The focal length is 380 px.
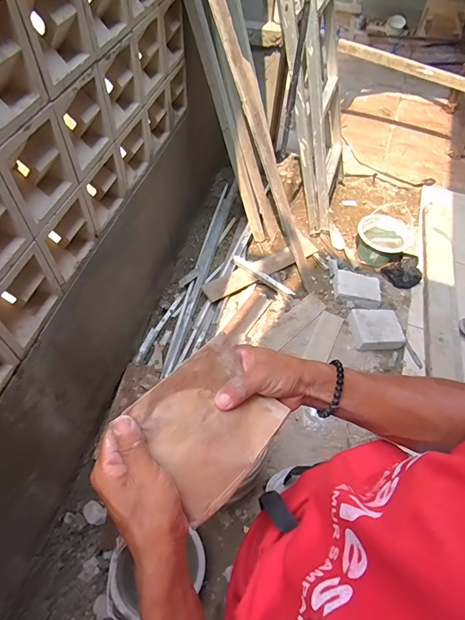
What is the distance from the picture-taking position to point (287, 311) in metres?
1.611

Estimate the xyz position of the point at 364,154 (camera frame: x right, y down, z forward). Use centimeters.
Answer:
(82.9, -97.4, 236.6)

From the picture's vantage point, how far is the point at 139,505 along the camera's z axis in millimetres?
306

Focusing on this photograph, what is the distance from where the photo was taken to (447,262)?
1769mm

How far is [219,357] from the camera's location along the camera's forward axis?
39.0 cm

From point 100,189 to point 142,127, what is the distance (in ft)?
0.880

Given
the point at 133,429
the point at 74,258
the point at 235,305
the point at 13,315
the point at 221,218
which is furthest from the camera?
the point at 221,218

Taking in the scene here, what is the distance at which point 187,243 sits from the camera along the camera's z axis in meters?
1.838

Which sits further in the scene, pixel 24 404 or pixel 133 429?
pixel 24 404

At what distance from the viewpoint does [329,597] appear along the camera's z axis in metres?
0.261

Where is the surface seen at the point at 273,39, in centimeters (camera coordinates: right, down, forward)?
(17.7, -117.5, 164.1)

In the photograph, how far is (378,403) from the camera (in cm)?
41.6

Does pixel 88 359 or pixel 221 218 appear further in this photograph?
pixel 221 218

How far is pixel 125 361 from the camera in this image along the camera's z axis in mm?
1444

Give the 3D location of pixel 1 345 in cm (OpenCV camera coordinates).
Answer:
(-48.0, 7.3, 78.7)

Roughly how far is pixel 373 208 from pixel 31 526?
2.004 meters

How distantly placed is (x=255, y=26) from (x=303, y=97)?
1.584 feet

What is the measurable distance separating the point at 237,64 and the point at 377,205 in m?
1.240

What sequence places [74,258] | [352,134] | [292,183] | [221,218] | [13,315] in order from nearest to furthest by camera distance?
1. [13,315]
2. [74,258]
3. [221,218]
4. [292,183]
5. [352,134]

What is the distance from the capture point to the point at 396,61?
2117 mm

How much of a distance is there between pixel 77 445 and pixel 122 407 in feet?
0.683

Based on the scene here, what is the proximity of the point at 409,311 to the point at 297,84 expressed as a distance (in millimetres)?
1039

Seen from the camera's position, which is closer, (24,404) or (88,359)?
(24,404)
